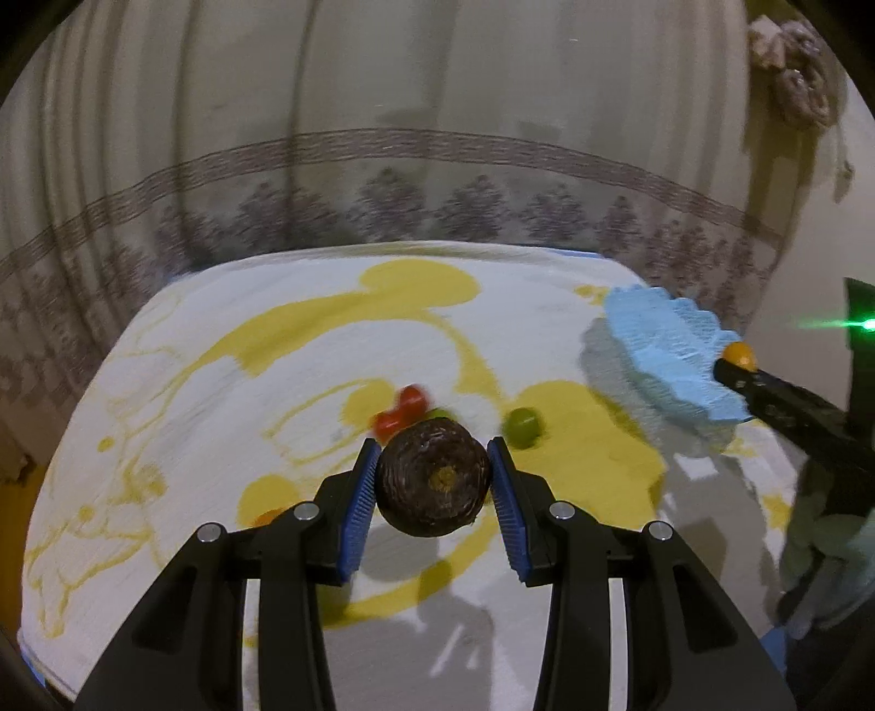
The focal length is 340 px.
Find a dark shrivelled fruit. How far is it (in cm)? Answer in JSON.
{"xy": [432, 482], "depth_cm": 9.8}
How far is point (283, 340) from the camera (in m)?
0.318
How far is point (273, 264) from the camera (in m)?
0.424
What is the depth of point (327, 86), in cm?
34.4
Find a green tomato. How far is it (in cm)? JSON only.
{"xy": [520, 428], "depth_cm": 24.5}
